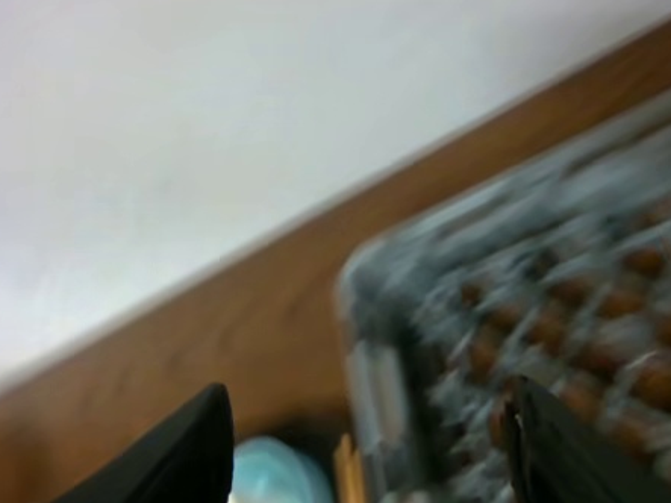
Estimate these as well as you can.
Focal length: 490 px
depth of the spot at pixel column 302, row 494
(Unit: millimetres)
406 millimetres
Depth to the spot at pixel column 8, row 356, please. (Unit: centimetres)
83.2 centimetres
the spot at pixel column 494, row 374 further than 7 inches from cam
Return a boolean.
True
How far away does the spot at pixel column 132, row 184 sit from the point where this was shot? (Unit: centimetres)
47.9 centimetres
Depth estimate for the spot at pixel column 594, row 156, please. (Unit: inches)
11.5 inches
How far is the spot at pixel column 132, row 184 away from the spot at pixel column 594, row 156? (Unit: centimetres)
39.9 centimetres
